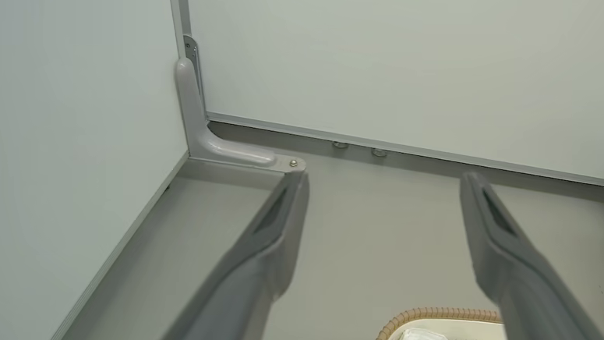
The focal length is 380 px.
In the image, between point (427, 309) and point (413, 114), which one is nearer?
point (427, 309)

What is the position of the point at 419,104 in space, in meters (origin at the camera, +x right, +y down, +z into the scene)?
(0.254, -0.143, 0.794)

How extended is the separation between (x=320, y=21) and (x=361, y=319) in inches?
21.78

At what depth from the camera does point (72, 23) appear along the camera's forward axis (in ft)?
1.51

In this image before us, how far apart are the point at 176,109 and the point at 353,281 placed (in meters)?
0.45

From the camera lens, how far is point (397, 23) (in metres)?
0.71

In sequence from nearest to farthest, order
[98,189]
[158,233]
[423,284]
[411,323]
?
[411,323] < [98,189] < [423,284] < [158,233]

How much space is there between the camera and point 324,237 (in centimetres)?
75.1

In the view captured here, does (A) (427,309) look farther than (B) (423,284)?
No

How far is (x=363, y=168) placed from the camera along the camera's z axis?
3.029 ft

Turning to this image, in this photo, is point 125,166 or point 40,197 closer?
point 40,197

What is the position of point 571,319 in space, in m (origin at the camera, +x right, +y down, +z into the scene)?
(0.050, 0.028, 0.060)

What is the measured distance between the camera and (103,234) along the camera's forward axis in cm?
57.1

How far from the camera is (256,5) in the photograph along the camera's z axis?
76.1cm

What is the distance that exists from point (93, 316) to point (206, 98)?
493mm

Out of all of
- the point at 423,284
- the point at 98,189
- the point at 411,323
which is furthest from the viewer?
the point at 423,284

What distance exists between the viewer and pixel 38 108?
43.0cm

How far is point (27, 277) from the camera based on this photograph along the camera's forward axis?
0.44 meters

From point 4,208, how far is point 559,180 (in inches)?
42.71

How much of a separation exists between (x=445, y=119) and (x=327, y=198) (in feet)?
1.02

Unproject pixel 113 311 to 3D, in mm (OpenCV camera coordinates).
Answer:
(-290, 221, 628)

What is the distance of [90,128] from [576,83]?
32.76 inches

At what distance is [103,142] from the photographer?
54.6cm
